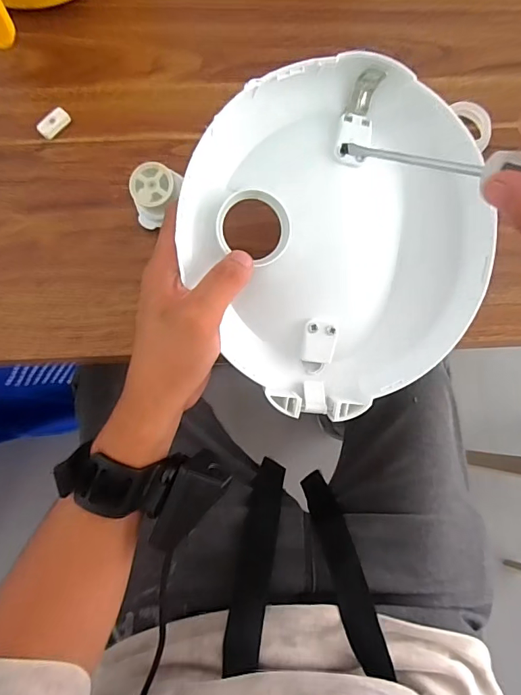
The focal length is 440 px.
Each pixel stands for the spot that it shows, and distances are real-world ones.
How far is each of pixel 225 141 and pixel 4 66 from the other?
240 mm

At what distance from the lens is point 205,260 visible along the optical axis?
0.953ft

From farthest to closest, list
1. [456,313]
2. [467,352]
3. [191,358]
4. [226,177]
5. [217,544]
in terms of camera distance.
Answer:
[467,352] > [217,544] > [456,313] > [226,177] > [191,358]

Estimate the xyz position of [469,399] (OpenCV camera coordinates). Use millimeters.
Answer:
(494, 123, 1030)

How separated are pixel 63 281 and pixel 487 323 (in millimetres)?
321

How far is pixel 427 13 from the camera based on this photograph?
15.21 inches

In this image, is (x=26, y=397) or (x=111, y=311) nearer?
(x=111, y=311)

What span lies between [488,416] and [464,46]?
2.723ft

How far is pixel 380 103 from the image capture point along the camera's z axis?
290 mm

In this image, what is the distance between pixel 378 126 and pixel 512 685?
3.808 feet

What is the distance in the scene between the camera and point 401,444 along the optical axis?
49.4cm

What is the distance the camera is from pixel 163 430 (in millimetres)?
275

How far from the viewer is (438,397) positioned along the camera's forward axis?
515 millimetres

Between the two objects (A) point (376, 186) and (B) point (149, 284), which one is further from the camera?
(A) point (376, 186)

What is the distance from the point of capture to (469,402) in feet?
3.378

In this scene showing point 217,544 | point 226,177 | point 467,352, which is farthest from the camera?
point 467,352

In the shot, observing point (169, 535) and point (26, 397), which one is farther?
point (26, 397)

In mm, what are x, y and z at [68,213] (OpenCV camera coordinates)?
(-150, -105, 349)

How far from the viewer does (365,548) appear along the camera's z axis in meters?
0.441

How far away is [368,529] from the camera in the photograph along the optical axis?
452mm

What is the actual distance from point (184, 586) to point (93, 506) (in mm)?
219

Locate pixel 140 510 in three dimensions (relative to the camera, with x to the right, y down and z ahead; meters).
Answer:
(-0.080, 0.109, 0.293)

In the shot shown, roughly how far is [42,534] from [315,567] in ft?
0.866
